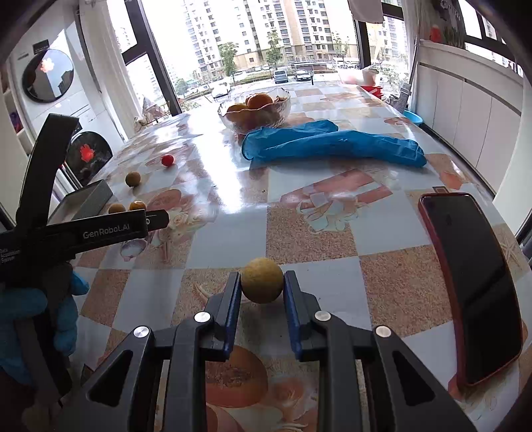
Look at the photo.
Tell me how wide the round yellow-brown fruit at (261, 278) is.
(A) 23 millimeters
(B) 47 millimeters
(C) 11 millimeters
(A) 23 millimeters
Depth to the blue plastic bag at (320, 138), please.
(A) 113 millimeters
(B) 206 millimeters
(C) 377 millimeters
(B) 206 millimeters
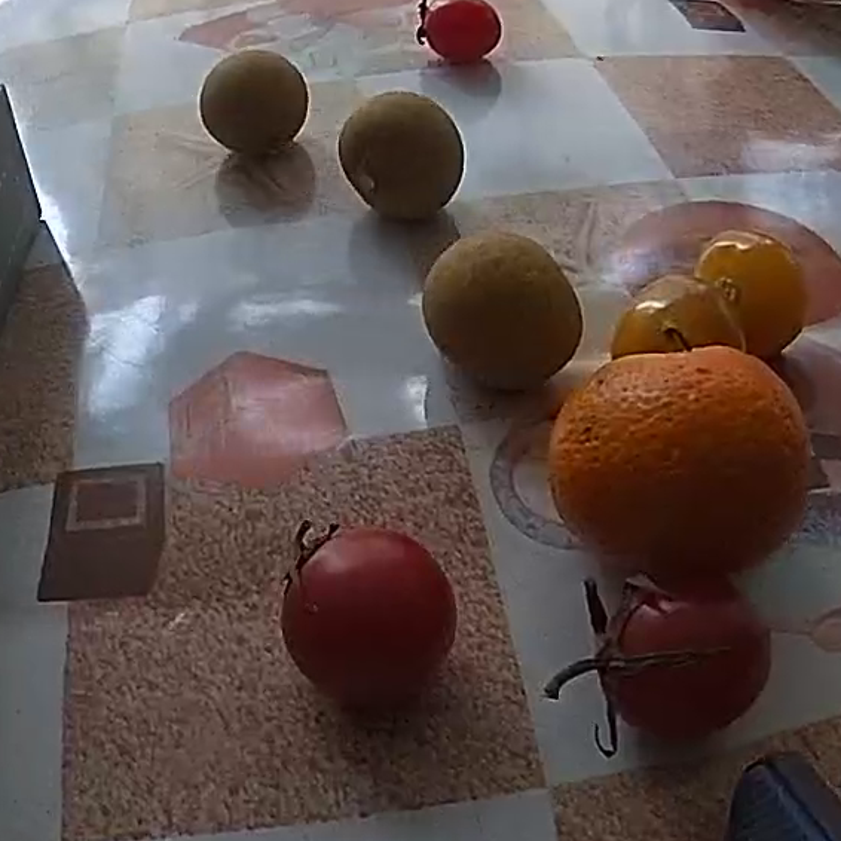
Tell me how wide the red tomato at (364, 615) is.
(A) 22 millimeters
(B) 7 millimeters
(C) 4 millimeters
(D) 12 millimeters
(A) 22 millimeters
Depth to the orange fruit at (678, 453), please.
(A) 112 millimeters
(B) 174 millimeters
(A) 112 millimeters
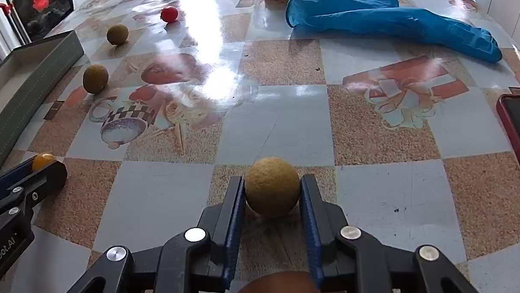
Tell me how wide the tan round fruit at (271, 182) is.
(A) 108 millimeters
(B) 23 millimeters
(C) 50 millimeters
(B) 23 millimeters
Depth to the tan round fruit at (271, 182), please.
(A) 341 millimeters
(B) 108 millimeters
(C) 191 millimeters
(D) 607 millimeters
(B) 108 millimeters
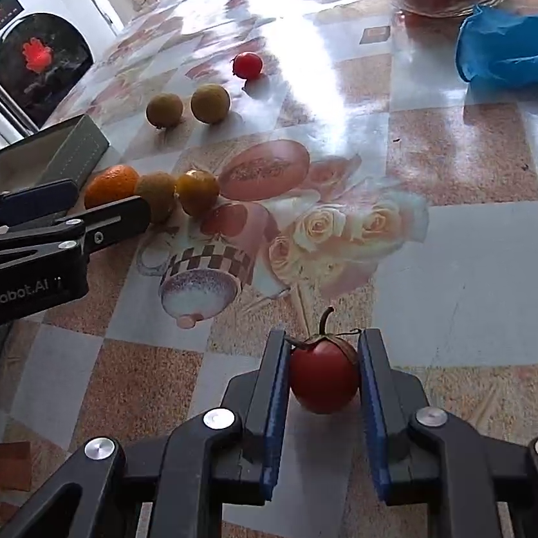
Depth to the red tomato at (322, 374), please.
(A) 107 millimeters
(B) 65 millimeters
(A) 107 millimeters
